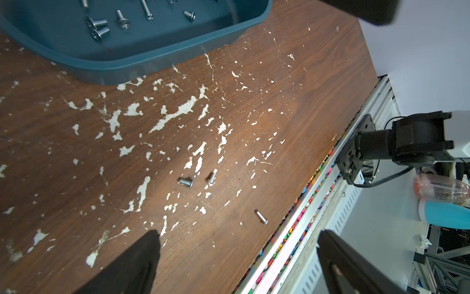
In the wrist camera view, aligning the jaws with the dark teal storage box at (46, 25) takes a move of 17 cm left and 11 cm up.
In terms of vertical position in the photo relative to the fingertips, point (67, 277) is further down.
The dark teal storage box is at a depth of 14 cm.
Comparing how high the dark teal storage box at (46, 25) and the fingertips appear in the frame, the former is higher.
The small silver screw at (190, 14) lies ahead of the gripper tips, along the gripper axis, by 19 cm.
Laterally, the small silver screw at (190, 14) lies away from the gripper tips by 6 cm left.
